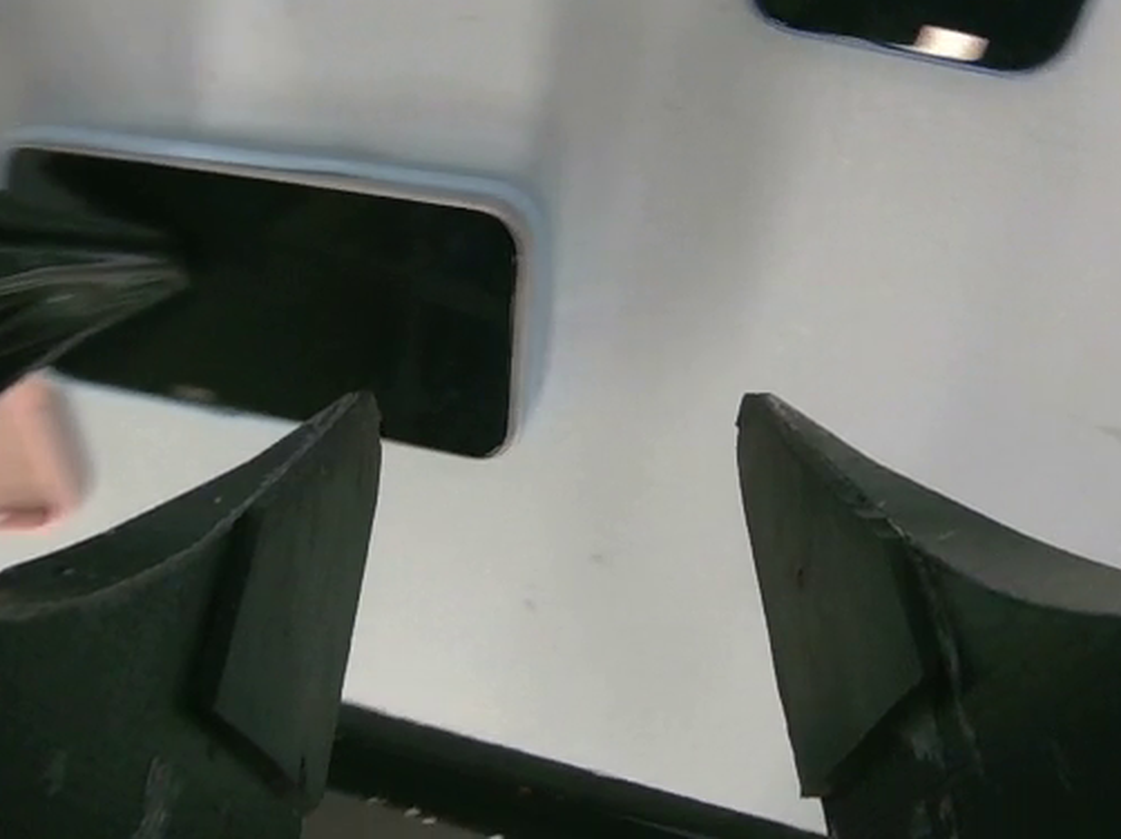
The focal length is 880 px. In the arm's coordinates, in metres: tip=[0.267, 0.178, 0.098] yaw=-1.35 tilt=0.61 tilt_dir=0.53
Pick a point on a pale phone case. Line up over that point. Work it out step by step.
Pale phone case: at (7, 471)
Spot straight below the gripper: (630, 277)
Offset right in the image ≈ -0.200 m
Offset up in the image ≈ -0.072 m
Image right, in the arm's axes = (cos(yaw), sin(yaw)) = (cos(-1.35), sin(-1.35)) = (0.219, -0.976)
Image up, in the arm's axes = (-sin(yaw), cos(yaw)) = (0.976, 0.219)
Move = offset right × image right + offset up × image up = -0.200 × (0.219, -0.976) + (-0.072) × (0.976, 0.219) = (-0.114, 0.179) m
Goal = tip + move = (0.267, 0.178) + (-0.114, 0.179) = (0.153, 0.357) m
Length of the move = √((-0.114)² + 0.179²) = 0.212 m
Lined up before moving (within 0.02 m)? 0.212 ≥ 0.02, so no
